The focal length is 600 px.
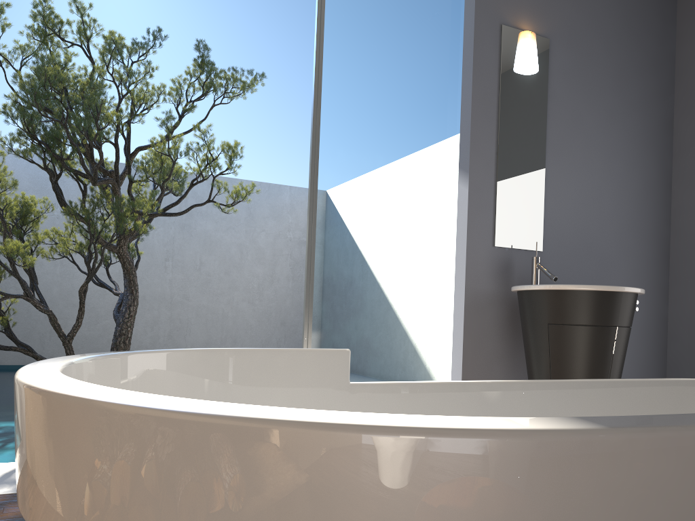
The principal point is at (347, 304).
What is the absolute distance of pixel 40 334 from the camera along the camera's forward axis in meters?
7.75

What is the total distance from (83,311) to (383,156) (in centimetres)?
329

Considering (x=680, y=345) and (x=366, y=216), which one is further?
(x=680, y=345)

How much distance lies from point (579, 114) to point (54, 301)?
677 centimetres

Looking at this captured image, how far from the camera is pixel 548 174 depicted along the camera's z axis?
3579 mm

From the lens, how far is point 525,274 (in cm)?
350

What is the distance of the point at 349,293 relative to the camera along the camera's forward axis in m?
3.14

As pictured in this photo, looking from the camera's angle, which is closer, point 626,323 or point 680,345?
point 626,323

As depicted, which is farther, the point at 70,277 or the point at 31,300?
the point at 70,277

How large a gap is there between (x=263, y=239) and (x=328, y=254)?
6096 mm

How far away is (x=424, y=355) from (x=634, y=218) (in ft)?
5.73

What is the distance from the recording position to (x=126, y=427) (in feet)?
1.48

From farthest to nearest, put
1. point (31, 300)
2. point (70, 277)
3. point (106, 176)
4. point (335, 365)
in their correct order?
1. point (70, 277)
2. point (106, 176)
3. point (31, 300)
4. point (335, 365)

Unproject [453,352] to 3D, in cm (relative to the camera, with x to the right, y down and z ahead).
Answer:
(60, 27, 339)

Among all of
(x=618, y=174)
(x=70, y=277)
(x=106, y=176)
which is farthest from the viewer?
(x=70, y=277)

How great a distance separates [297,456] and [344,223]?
9.10 feet

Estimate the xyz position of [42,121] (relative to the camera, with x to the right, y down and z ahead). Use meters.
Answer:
(-2.13, -1.28, 4.20)

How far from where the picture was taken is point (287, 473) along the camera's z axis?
1.34ft

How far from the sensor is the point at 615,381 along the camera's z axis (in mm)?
1622

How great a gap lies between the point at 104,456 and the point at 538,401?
124cm

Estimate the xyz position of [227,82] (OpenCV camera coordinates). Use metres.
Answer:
(-1.02, -1.89, 5.13)

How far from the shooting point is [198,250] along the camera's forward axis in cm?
861

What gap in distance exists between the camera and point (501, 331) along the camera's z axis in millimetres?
3428
